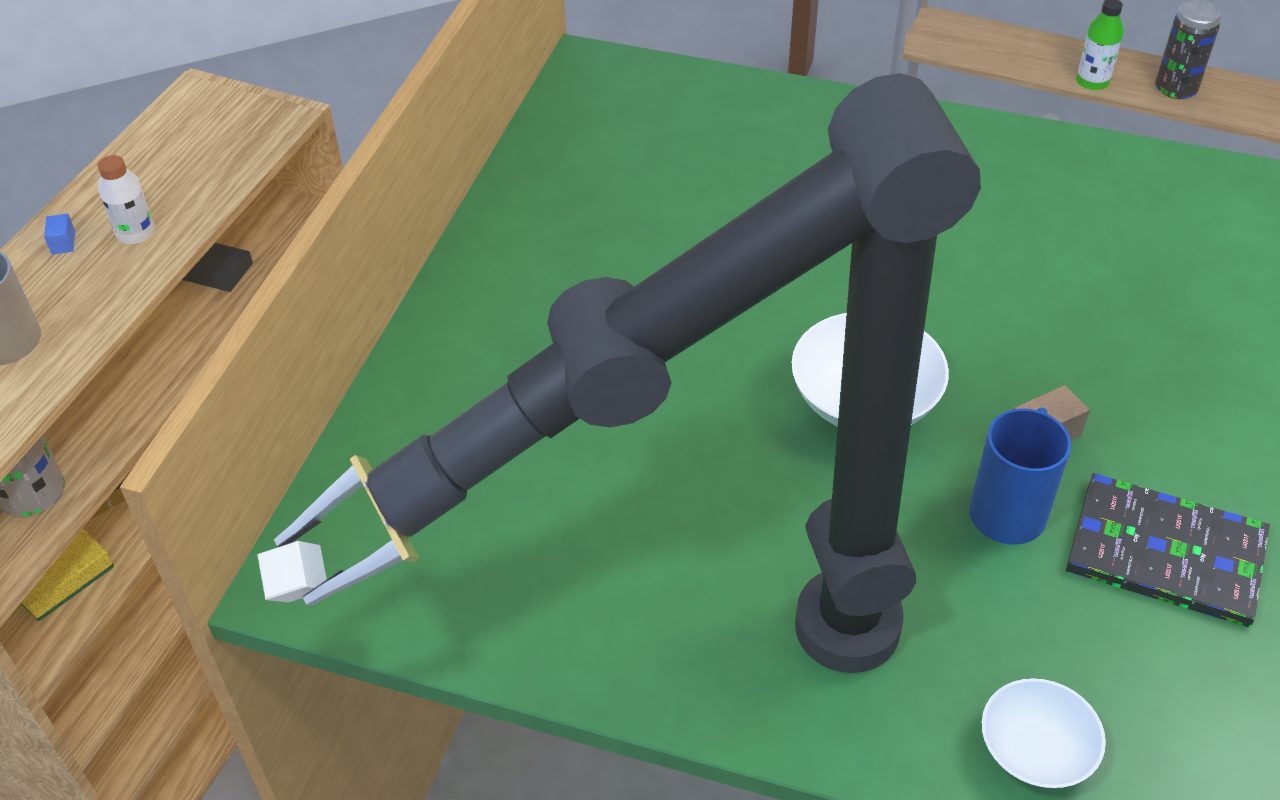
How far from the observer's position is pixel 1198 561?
4.549 feet

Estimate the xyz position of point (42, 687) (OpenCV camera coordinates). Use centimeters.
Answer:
(-71.2, 34.2, 173.4)

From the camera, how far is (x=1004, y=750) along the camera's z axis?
1.268 metres

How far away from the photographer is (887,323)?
3.315 feet

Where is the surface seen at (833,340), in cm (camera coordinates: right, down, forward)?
(20.8, -6.4, 156.6)

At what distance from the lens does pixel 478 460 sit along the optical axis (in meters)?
1.052

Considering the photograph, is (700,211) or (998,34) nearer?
(700,211)

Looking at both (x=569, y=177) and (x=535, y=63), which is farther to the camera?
(x=535, y=63)

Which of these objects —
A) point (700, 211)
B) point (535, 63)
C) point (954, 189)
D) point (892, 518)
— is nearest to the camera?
point (954, 189)

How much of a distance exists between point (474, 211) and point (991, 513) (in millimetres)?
728

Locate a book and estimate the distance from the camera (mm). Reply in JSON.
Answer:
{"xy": [1170, 549], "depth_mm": 1396}

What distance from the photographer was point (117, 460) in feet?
5.761

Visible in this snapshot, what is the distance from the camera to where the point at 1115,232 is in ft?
5.634

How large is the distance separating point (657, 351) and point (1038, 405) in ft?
2.007

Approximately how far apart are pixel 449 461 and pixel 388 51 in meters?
2.570

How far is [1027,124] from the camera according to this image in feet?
6.084

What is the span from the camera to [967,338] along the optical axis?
1.606 metres

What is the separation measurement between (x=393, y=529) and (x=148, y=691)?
119.8cm

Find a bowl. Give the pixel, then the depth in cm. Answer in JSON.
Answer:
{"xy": [1043, 733], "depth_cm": 128.1}
